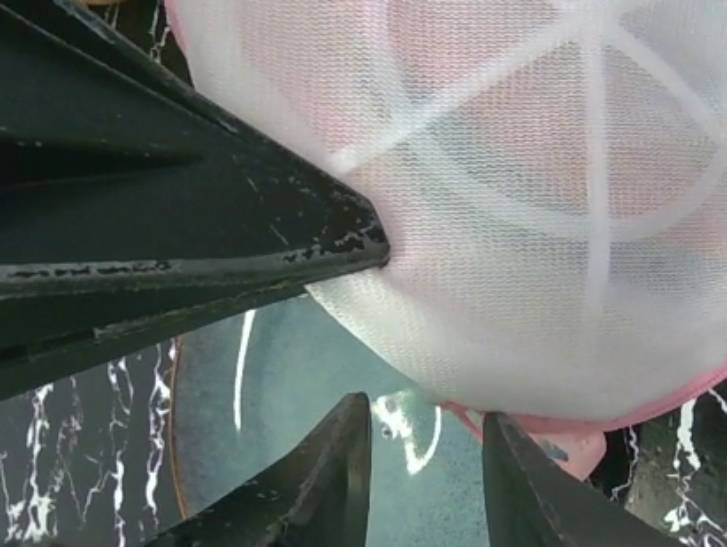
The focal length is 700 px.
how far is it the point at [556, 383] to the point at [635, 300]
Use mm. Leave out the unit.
24
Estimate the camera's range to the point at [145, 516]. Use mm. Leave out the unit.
392
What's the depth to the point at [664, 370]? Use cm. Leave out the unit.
14.7
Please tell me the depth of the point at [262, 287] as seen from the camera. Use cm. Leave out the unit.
11.8
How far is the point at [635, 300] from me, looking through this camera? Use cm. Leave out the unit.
13.8
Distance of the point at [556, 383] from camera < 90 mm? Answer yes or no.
no
